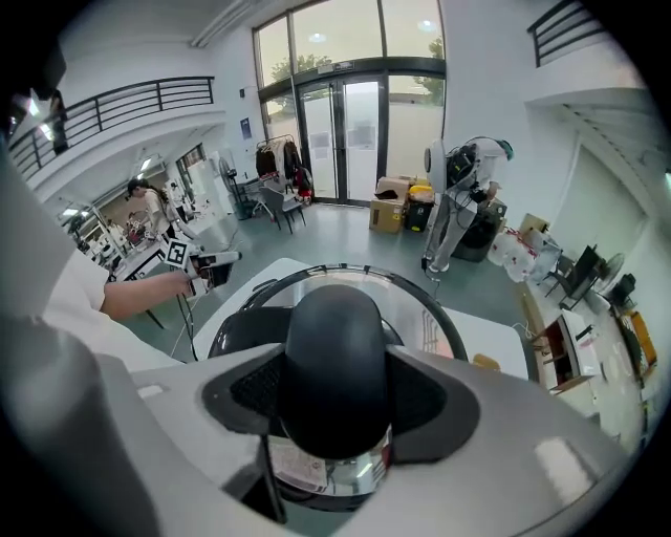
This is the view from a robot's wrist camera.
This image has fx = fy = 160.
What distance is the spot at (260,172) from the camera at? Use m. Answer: Maybe 2.934 metres.
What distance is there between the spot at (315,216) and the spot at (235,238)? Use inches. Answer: Approximately 63.2 inches.
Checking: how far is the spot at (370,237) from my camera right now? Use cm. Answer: 234.4 centimetres or so.
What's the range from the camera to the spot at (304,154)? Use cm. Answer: Close to 291.9 centimetres.
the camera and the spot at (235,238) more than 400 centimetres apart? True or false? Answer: False.
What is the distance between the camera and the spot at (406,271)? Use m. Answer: The camera is 1.789 metres from the spot at (406,271).
